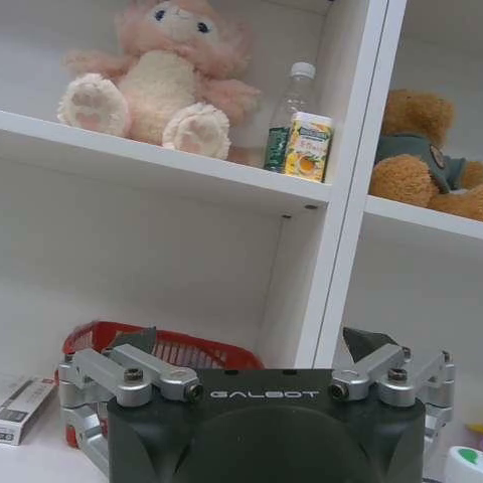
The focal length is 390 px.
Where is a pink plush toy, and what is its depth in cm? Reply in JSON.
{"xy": [170, 95], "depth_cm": 48.4}
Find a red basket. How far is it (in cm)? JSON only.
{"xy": [179, 349], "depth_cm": 60.9}
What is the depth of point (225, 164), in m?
0.39
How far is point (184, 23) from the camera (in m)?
0.50
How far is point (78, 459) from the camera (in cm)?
42.9
